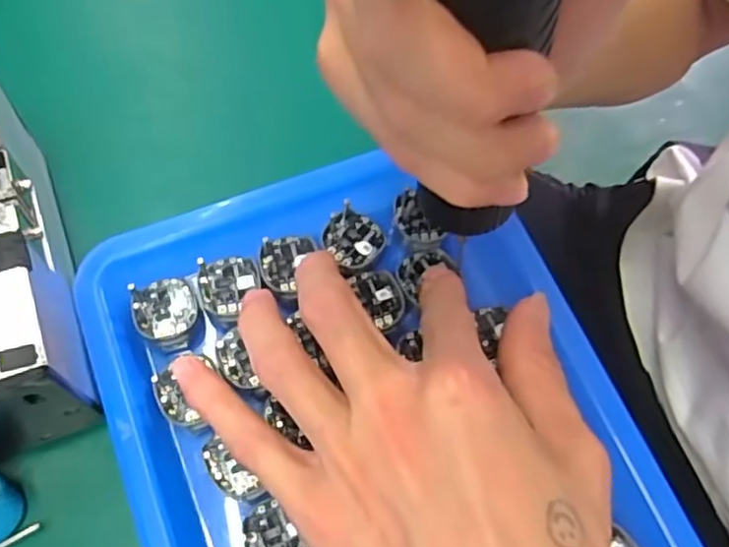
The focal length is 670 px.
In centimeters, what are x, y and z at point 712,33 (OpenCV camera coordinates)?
(19.2, -13.2, 37.5)

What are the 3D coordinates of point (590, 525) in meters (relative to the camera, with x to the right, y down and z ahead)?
(0.063, 0.071, 0.192)

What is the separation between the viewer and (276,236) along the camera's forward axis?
27.5 cm

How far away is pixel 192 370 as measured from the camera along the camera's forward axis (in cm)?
22.5

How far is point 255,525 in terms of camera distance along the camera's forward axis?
23.5 centimetres

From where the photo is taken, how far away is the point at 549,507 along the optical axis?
0.610ft

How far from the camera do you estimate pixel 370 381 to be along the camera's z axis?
0.657ft

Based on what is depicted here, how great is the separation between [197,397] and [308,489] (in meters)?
0.048

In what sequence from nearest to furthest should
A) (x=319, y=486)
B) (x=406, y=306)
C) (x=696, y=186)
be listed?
(x=319, y=486) → (x=406, y=306) → (x=696, y=186)

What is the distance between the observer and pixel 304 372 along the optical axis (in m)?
0.205

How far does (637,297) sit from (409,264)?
0.918 feet

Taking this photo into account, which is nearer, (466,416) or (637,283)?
(466,416)

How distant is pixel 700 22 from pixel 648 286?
19.1cm

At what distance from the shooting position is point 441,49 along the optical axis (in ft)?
0.504

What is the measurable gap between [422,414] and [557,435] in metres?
0.050

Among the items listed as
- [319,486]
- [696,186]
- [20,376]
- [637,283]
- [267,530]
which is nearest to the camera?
[20,376]

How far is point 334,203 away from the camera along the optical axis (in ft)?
0.899

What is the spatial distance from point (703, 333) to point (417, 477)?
0.317 m

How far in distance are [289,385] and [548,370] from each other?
0.285 ft

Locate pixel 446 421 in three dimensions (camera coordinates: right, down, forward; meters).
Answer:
(0.022, 0.040, 0.184)

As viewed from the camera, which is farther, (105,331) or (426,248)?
(426,248)

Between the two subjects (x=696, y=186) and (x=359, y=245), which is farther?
(x=696, y=186)

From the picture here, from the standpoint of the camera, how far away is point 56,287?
0.752 ft
